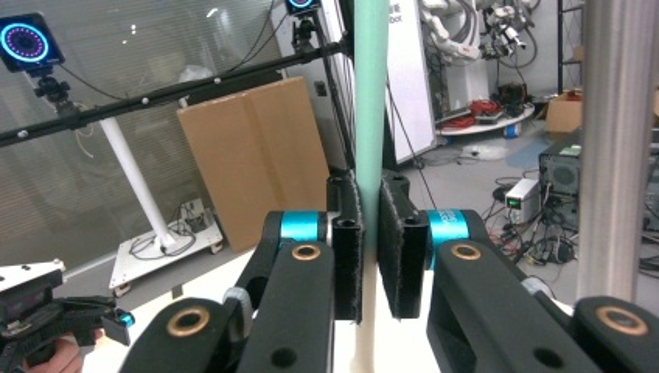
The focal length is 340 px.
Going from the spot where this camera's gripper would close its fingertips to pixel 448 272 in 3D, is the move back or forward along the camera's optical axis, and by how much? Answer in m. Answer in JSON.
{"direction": "back", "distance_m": 0.048}

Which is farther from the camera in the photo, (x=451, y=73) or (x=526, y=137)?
(x=451, y=73)

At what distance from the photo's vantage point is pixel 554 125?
2296 millimetres

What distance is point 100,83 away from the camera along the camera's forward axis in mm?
2227

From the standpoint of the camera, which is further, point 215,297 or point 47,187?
point 47,187

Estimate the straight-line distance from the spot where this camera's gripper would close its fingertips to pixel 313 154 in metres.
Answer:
2.081

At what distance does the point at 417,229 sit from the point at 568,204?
1714 millimetres

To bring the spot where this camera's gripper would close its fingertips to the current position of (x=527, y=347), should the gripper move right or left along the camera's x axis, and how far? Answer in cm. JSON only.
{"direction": "right", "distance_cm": 1.9}

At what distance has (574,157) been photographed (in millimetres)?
1360

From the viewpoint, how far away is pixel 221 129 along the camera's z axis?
1.896 metres

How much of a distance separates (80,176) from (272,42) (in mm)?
1691

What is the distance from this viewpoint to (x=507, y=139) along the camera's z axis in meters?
2.626

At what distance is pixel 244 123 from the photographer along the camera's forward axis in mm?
1945

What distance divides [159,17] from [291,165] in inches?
54.88

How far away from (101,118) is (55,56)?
21.3 centimetres

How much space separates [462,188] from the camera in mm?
2104

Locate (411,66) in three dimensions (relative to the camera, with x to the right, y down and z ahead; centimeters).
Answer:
(56.7, -83.5, 231.7)

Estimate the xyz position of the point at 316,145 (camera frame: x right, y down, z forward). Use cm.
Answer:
(-8.0, -27.0, 217.7)

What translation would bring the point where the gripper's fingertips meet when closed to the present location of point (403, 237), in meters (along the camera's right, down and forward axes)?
(0.008, 0.003, -0.035)

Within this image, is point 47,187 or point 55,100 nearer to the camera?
point 55,100

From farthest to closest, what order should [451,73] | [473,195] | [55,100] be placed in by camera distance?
1. [451,73]
2. [473,195]
3. [55,100]

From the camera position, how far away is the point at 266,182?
207.7cm

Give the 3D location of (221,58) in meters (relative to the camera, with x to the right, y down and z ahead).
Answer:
(-0.813, -0.977, 2.544)

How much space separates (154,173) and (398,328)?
2461 mm

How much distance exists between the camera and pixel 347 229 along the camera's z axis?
0.078 m

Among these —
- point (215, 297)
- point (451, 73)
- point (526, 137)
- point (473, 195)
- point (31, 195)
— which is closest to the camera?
point (215, 297)

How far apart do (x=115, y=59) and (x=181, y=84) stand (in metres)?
1.428
